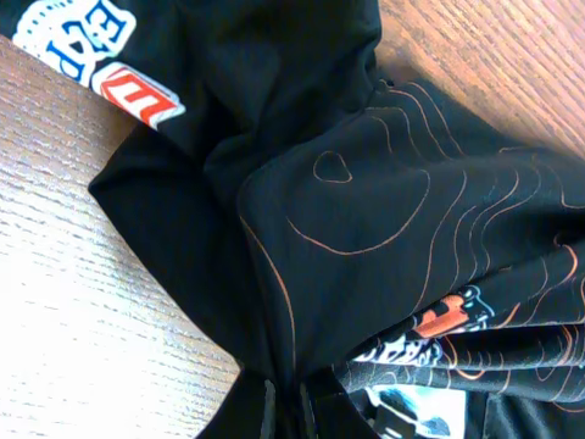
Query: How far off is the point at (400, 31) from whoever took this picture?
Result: 17.3 cm
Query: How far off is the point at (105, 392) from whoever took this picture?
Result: 15.1 cm
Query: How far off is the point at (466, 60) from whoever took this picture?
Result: 19.0 cm
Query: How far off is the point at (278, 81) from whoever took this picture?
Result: 14.5 cm
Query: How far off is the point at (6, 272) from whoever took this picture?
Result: 13.1 cm
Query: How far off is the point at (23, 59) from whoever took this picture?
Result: 12.3 cm
